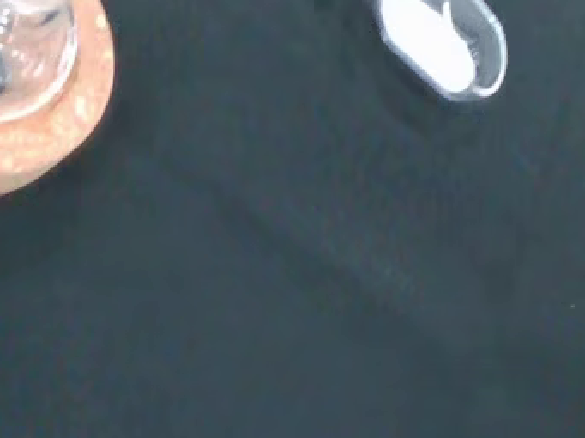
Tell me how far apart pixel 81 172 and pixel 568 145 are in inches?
8.68

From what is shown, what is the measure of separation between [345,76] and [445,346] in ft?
0.35

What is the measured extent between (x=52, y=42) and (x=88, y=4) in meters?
0.03

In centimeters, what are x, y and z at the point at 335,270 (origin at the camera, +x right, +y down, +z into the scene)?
(1.5, 1.8, 37.2)

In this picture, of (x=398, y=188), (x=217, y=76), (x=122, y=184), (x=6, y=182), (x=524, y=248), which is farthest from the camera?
(x=524, y=248)

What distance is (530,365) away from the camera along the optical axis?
0.41 m

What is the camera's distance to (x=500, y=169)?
1.396 ft

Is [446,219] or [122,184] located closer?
[122,184]

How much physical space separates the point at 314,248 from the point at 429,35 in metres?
0.10

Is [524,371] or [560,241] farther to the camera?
[560,241]

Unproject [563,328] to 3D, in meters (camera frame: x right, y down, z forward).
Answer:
(0.111, 0.045, 0.424)

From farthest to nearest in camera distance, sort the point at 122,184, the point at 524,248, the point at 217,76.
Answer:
the point at 524,248 → the point at 217,76 → the point at 122,184

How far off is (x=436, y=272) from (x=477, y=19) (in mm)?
101

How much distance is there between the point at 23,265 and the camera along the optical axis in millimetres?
313

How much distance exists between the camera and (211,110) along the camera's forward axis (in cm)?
36.0

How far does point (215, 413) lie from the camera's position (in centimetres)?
33.4

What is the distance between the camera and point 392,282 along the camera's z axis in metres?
0.38

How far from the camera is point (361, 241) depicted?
14.98 inches

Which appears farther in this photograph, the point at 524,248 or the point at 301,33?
the point at 524,248

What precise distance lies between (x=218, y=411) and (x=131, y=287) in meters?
0.05

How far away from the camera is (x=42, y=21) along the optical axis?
0.27 metres

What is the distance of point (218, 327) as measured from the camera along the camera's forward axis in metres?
0.34

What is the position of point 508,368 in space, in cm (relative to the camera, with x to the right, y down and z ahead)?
(8.4, 5.8, 40.5)
